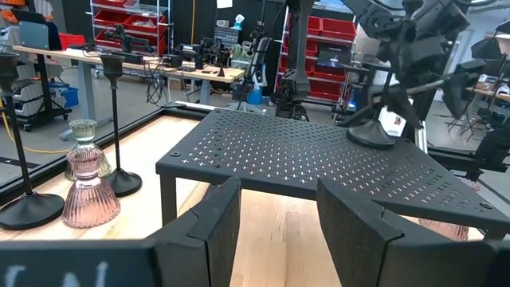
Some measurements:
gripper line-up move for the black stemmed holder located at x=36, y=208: 30.3 cm left / 13.8 cm down
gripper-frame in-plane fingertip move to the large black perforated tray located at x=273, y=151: 0.8 cm right / 5.2 cm down
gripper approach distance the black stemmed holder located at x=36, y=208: 19.1 cm
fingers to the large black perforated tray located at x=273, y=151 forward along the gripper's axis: 18.2 cm
